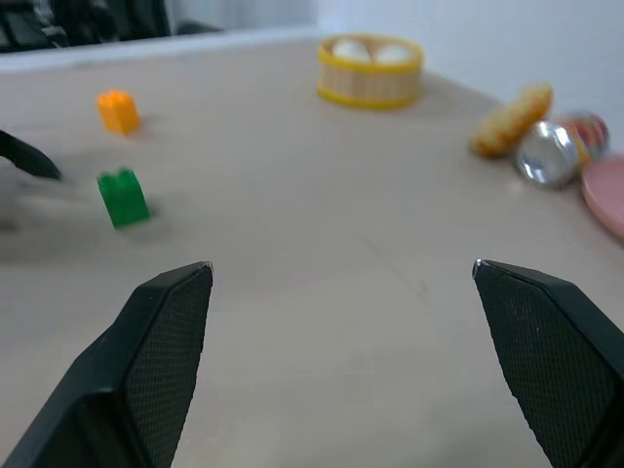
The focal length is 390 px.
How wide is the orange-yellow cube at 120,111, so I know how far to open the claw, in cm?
Approximately 4 centimeters.
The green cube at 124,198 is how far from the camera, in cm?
Approximately 31 centimeters.
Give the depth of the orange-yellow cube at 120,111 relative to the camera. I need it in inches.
Approximately 18 inches.
